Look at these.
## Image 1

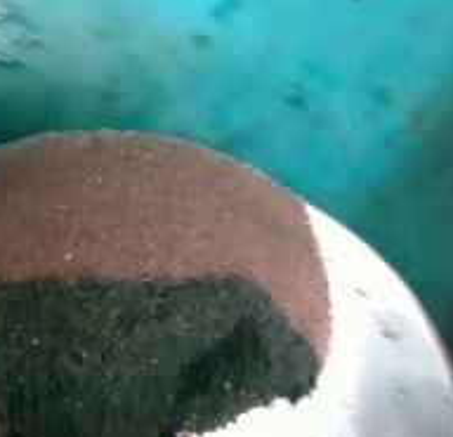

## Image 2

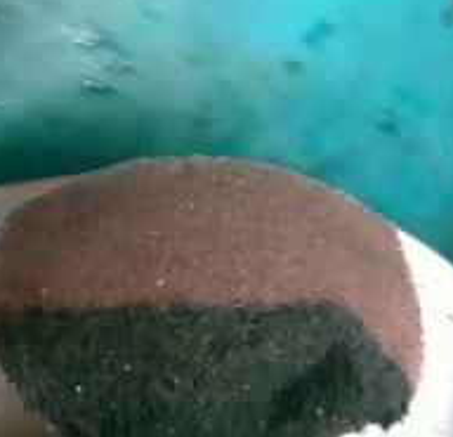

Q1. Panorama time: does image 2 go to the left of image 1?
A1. Yes

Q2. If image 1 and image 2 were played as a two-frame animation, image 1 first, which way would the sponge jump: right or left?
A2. Right

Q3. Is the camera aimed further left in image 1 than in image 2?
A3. No

